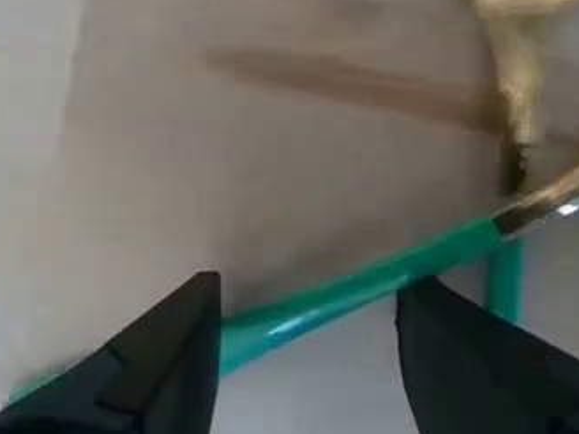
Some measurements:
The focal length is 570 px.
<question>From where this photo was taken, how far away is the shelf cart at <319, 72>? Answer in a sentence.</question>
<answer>This image doesn't seem to have a shelf cart in it.</answer>
